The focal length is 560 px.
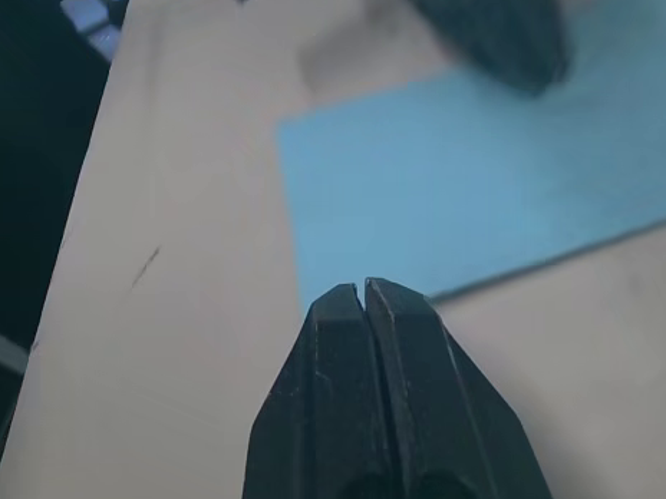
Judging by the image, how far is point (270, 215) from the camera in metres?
0.153

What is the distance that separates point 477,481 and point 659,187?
0.265 feet

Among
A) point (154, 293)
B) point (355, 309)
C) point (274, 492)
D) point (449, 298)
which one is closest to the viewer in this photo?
point (274, 492)

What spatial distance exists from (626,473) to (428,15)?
10.9cm

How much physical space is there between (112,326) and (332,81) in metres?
0.099

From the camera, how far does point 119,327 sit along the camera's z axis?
0.159 metres

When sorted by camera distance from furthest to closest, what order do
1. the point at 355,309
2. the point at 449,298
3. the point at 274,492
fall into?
the point at 449,298, the point at 355,309, the point at 274,492

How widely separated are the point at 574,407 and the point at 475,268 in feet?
0.107

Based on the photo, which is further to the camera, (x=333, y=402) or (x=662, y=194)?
(x=662, y=194)

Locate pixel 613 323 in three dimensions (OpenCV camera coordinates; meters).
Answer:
(0.051, 0.013, 0.103)

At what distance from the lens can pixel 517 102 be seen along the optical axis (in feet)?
0.463

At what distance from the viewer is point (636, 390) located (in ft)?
0.316

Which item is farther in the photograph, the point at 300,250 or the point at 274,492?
the point at 300,250

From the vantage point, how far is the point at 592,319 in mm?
105

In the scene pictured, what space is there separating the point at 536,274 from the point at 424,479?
0.064m

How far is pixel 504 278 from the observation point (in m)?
0.114

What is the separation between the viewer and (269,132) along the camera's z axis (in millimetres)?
175

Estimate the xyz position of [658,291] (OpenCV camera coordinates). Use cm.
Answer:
(5.9, 0.8, 10.3)

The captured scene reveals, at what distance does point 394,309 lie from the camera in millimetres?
80

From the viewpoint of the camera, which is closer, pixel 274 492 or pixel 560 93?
pixel 274 492

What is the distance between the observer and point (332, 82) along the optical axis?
0.574 ft

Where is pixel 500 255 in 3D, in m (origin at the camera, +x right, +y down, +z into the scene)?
(0.034, 0.001, 0.117)
